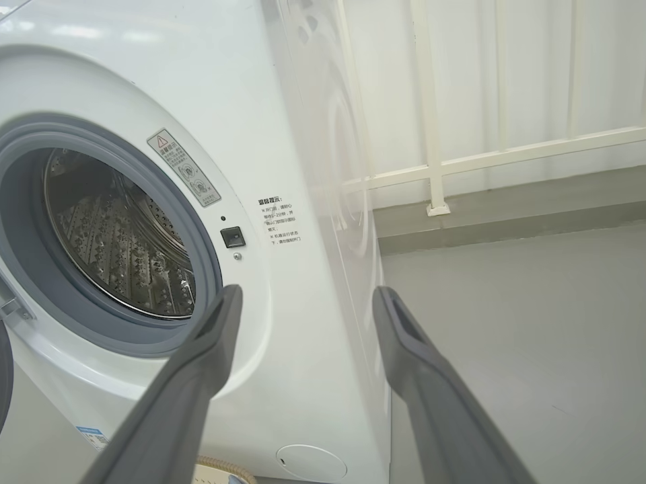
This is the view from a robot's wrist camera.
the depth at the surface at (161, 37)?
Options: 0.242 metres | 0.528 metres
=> 0.242 metres
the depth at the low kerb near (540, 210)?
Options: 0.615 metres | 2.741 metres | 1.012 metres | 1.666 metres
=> 1.012 metres
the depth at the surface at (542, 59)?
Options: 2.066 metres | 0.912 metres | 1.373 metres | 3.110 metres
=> 0.912 metres
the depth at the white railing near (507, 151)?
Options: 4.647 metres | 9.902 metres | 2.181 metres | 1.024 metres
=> 1.024 metres
